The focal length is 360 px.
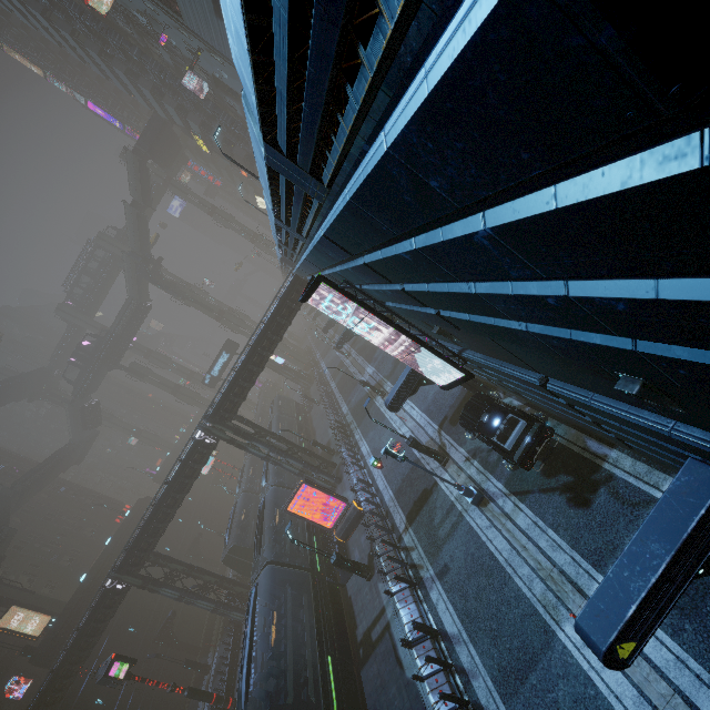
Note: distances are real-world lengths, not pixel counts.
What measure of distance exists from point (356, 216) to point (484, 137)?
8.83ft

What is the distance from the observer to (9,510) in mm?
41375

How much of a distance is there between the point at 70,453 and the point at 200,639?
114 feet

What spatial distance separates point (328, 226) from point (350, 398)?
1311 inches

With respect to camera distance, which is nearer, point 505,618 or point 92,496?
point 505,618

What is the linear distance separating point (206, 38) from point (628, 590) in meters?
36.9

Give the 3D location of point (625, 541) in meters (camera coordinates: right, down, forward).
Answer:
(7.90, 5.47, 10.38)

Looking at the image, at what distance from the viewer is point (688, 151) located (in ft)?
4.42

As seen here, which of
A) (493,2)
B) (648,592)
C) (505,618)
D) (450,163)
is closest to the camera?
(493,2)

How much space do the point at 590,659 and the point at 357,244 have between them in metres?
12.6

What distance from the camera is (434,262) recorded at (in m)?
4.26

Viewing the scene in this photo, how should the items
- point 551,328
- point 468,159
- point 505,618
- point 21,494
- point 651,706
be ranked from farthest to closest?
point 21,494, point 505,618, point 651,706, point 551,328, point 468,159

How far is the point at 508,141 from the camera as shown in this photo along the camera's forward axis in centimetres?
176

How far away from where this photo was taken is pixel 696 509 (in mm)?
5508

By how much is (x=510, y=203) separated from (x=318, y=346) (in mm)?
69930

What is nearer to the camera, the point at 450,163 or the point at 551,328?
the point at 450,163

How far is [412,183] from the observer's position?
275 centimetres

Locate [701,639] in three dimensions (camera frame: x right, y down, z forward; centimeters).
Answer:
(796, 653, 815)

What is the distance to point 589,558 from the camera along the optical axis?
1095 centimetres

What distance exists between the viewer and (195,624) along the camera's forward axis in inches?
1606

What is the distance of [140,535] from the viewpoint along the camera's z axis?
26.2 metres

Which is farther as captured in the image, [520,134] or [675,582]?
[675,582]

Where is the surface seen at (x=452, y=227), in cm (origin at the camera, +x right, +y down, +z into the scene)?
(88, -116, 323)
